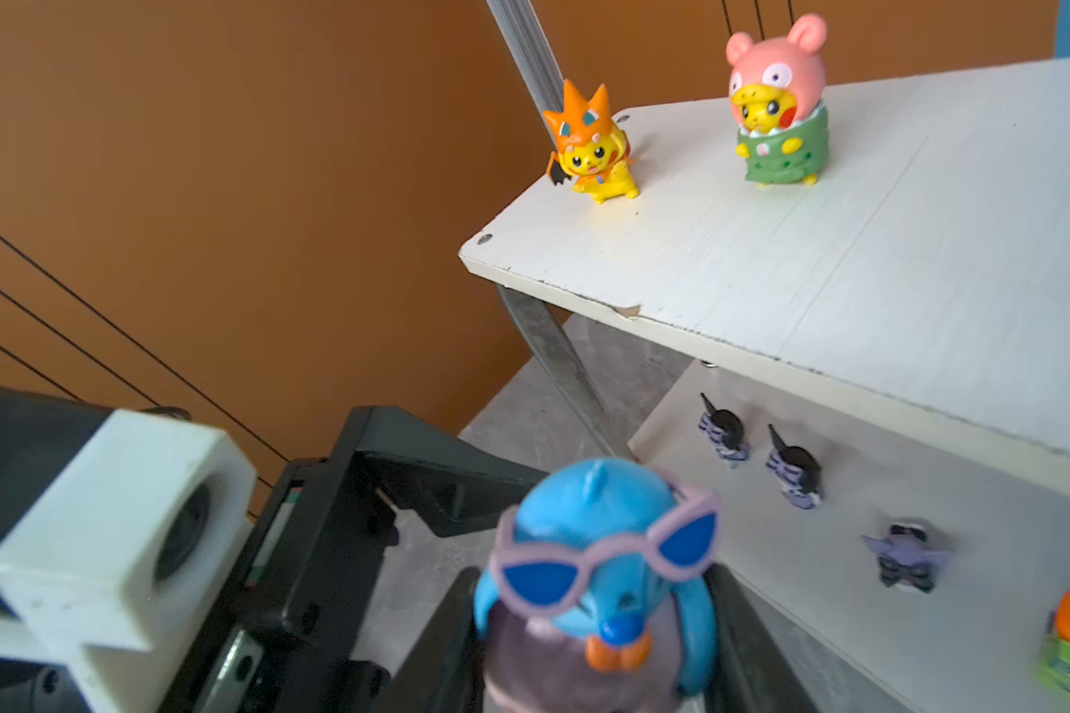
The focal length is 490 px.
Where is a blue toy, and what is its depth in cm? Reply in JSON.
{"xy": [593, 604], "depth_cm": 7.0}
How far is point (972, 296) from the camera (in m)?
0.15
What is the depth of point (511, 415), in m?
0.76
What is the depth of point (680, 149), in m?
0.33
